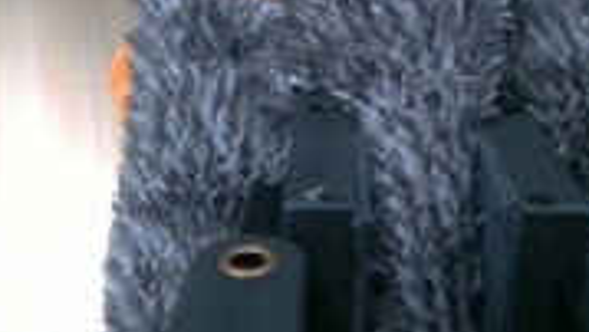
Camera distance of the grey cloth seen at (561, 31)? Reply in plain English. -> Its depth is about 0.088 meters.
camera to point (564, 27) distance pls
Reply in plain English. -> It's 0.088 meters away.
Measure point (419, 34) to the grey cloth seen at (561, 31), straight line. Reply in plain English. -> Around 0.018 meters.
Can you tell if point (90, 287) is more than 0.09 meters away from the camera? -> Yes
